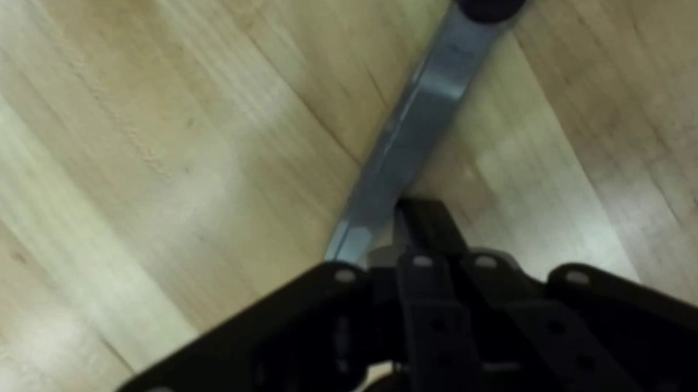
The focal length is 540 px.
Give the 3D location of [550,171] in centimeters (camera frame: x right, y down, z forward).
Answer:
(6.1, -0.8, 16.8)

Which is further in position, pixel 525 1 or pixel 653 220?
pixel 653 220

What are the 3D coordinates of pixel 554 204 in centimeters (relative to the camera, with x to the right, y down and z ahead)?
(6.4, 0.2, 17.2)

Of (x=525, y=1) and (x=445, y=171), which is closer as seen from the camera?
(x=525, y=1)

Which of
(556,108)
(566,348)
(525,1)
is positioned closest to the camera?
(566,348)

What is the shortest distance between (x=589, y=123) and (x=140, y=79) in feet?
0.433

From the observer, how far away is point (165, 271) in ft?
0.566

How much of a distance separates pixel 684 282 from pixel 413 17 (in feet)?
0.411

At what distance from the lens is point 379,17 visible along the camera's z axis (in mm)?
150

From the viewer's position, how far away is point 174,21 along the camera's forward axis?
14.8 cm

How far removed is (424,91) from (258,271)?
0.077 metres

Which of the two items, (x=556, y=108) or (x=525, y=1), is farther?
(x=556, y=108)

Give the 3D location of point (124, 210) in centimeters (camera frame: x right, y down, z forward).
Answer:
(-6.9, 0.5, 16.5)

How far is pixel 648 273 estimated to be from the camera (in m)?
0.182

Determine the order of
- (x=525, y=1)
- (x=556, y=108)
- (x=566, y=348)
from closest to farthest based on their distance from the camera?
(x=566, y=348) → (x=525, y=1) → (x=556, y=108)

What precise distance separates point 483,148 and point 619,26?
0.163 feet

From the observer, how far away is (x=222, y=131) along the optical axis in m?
0.158

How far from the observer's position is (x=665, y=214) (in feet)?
0.575

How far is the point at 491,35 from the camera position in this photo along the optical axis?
0.485 feet

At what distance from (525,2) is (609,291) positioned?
82 millimetres

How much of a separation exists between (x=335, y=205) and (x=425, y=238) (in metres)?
0.037

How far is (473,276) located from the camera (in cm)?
12.2

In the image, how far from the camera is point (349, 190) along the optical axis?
167 millimetres
